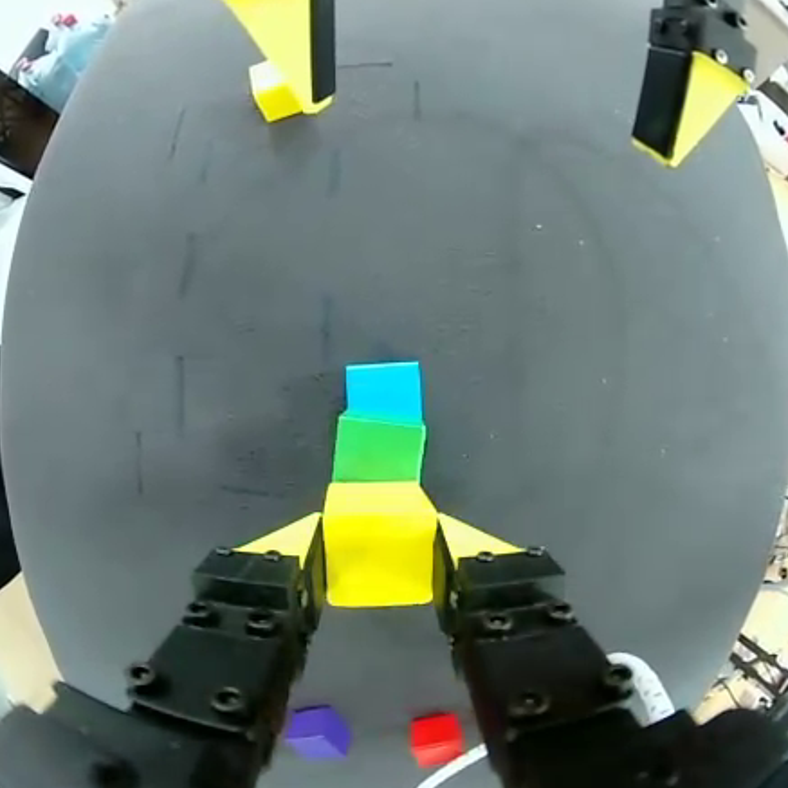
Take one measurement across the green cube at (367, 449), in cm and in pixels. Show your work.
True size ≈ 2.9 cm
Endpoints: (336, 446), (422, 456)
Size in pixels = √((422 - 336)² + (456 - 446)²) = 87 px
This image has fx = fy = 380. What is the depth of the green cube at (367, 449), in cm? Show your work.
Distance from the camera = focal length × true size / size in pixels = 380 × 2.9 / 87 = 12.7 cm
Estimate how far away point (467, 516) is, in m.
0.181
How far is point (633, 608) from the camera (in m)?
0.172
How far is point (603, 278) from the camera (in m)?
0.180
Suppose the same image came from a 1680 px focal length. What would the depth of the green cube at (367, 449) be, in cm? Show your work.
Distance from the camera = focal length × true size / size in pixels = 1680 × 2.9 / 87 = 56.0 cm
